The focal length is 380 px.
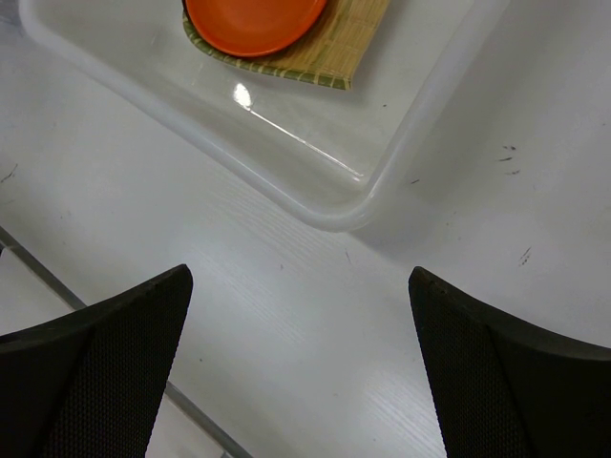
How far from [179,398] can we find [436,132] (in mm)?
400

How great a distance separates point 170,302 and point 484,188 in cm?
30.0

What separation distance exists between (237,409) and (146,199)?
10.35 inches

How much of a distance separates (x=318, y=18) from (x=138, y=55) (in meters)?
0.239

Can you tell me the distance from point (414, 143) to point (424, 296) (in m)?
0.131

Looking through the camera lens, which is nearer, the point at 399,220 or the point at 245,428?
the point at 399,220

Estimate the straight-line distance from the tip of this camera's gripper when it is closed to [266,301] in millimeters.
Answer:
260

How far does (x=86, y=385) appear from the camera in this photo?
81mm

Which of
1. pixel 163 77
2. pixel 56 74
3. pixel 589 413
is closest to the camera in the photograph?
pixel 589 413

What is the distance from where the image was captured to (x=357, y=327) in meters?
0.370

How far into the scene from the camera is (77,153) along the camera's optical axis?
0.480 m

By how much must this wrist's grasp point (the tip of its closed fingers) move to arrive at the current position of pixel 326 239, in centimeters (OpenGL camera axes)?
(1.9, 0.6, -23.1)

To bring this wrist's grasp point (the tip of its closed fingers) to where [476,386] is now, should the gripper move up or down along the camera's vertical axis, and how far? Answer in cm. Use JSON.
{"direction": "down", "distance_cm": 1.8}

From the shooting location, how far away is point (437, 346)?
4.46 inches

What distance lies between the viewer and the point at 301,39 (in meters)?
0.359

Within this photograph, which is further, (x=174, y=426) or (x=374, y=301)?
(x=174, y=426)

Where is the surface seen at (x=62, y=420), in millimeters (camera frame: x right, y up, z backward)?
(-50, -39, -74)

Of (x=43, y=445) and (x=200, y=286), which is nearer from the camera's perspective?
(x=43, y=445)

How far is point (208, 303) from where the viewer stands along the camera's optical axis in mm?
419

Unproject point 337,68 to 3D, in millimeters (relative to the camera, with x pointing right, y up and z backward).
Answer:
(21, 142, -336)

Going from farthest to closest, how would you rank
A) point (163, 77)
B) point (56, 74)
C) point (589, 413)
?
1. point (56, 74)
2. point (163, 77)
3. point (589, 413)

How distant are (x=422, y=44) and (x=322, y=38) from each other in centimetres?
9.4

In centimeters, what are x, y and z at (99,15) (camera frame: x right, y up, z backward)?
(-24.5, 24.1, -42.3)

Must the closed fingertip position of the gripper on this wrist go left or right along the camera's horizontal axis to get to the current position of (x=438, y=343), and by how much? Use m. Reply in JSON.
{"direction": "right", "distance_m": 0.043}

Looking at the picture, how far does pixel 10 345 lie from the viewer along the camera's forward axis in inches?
2.85

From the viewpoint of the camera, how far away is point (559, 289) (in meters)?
0.319

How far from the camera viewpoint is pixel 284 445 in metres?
0.390
